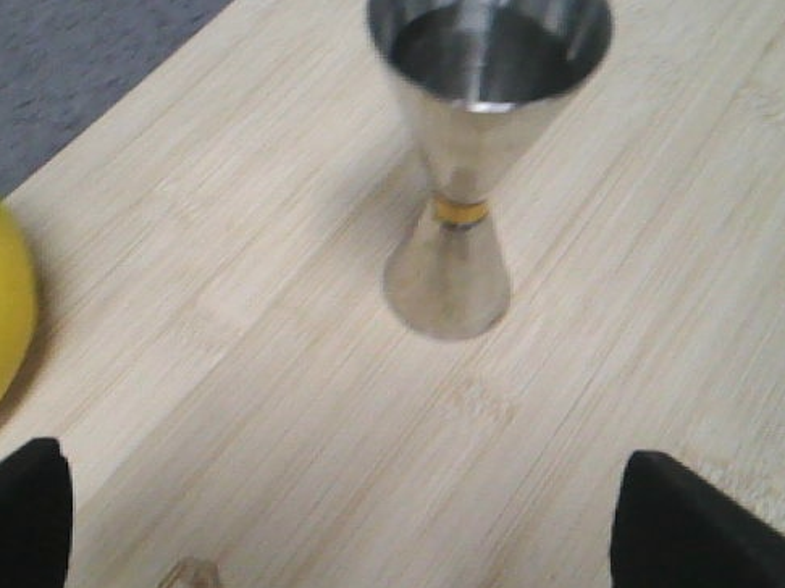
In which horizontal direction in the image should the gripper be moved to line up with the jigger?
Right

Looking at the picture, are the fingertips to the right or to the left of the wooden cutting board seen at (398, 496)?
Left

In the image, should the jigger move up or down to reach the wooden cutting board seen at (398, 496)?
Down

